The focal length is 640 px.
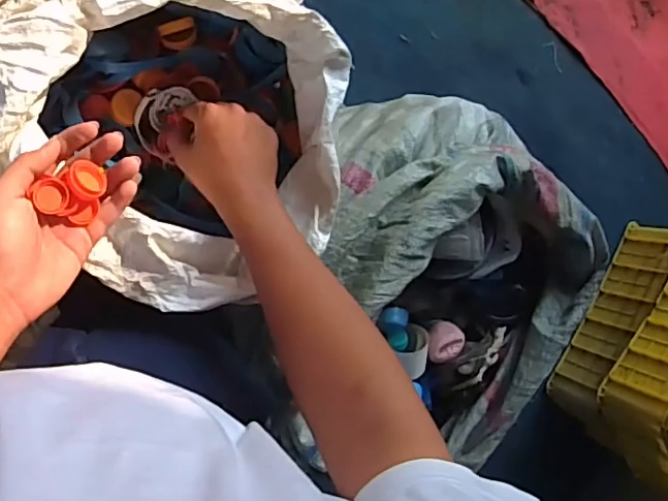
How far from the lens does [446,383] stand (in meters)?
0.972

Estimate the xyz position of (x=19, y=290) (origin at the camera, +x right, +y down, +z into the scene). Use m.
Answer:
(-0.214, 0.029, 0.396)

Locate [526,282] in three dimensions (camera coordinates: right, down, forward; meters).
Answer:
(0.319, 0.050, 0.990)

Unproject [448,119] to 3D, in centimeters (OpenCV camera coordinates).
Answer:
(16.9, -17.4, 87.0)

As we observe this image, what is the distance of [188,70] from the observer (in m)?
0.648

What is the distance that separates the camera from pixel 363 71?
5.097ft

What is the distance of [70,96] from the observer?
57.6 cm

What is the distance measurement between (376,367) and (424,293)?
1.504ft

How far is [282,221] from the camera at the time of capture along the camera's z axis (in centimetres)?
53.8

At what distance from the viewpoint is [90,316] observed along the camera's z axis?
58.6 centimetres

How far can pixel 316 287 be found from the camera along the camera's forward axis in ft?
1.615

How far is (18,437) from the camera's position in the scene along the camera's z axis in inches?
11.72

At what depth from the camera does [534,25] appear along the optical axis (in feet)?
6.068
